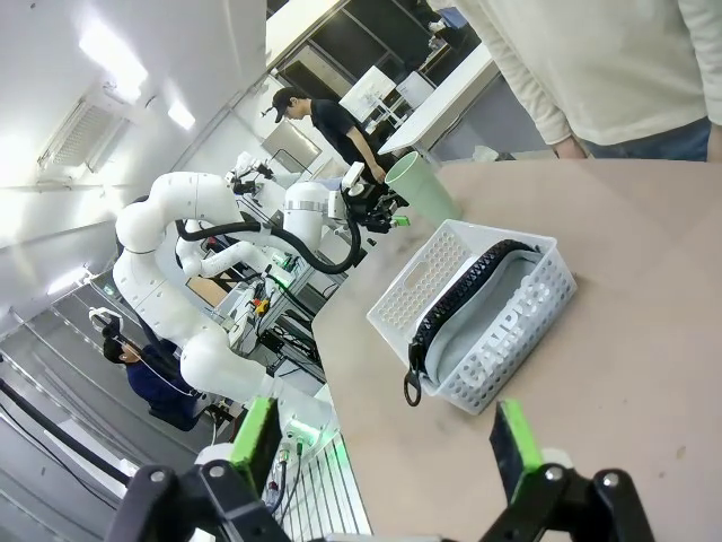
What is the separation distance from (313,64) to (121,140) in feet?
11.347

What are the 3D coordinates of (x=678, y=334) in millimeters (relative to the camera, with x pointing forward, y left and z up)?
(284, -279, -49)

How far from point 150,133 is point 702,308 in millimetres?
4319

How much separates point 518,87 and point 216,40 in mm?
3557

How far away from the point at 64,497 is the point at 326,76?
596.2 cm

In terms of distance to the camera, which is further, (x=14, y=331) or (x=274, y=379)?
(x=14, y=331)

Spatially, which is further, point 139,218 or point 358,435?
point 139,218

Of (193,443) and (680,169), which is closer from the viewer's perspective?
(680,169)

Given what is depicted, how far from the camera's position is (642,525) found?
0.068 metres

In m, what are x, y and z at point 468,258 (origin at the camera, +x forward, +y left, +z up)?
(0.679, -0.181, 0.037)

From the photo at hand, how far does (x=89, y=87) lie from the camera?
1.991 m

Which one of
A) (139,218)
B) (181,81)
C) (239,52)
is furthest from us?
(239,52)

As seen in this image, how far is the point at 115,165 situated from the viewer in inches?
129.03

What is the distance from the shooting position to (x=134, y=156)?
11.723 feet

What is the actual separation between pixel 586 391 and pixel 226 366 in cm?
73.0

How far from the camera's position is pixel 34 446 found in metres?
2.099

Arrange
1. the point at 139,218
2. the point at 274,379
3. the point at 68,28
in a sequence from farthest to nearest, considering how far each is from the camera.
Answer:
the point at 68,28, the point at 274,379, the point at 139,218

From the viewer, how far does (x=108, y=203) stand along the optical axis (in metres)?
3.748

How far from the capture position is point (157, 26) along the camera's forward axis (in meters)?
2.148

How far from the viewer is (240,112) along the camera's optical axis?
5.164 metres

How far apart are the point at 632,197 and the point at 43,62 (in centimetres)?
240.1

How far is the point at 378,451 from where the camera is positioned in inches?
20.88

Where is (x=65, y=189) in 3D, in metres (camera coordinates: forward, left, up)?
(2.621, 2.365, 0.722)
